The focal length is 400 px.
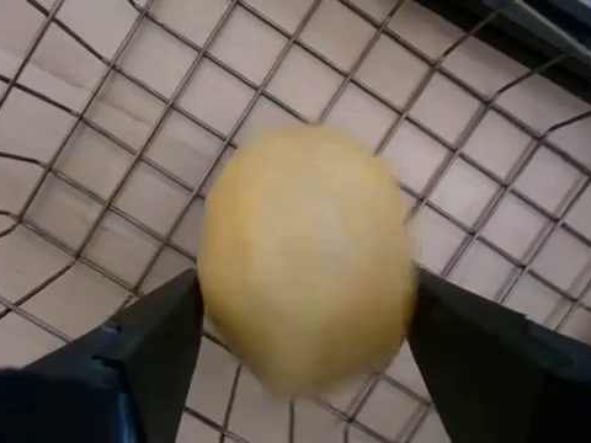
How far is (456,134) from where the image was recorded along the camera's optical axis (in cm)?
18.0

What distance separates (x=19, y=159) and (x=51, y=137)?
0.016 metres

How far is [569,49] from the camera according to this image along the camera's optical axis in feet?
0.528

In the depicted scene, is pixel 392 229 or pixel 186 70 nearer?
pixel 392 229

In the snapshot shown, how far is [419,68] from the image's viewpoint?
0.577 ft

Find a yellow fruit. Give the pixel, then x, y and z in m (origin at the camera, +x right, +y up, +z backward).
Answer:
(304, 252), at (0.002, -0.007, -0.086)

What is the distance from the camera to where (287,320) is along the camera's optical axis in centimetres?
8.6

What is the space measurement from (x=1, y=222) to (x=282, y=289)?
5.67 inches

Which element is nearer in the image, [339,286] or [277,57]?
[339,286]

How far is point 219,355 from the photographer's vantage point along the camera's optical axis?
0.174 m

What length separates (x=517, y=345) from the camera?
6.7cm

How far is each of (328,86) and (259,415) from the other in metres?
0.147

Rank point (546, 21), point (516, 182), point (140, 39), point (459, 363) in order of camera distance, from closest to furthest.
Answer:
point (459, 363) → point (546, 21) → point (140, 39) → point (516, 182)

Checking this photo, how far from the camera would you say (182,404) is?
0.279 feet

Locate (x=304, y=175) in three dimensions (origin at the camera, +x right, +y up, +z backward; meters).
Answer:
(0.002, 0.010, -0.091)

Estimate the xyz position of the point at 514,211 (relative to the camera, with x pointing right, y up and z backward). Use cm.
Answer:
(9.6, 0.5, -18.6)

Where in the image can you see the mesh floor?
(30, 160)

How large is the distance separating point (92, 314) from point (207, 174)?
7.9cm

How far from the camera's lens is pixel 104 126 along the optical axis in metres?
0.162
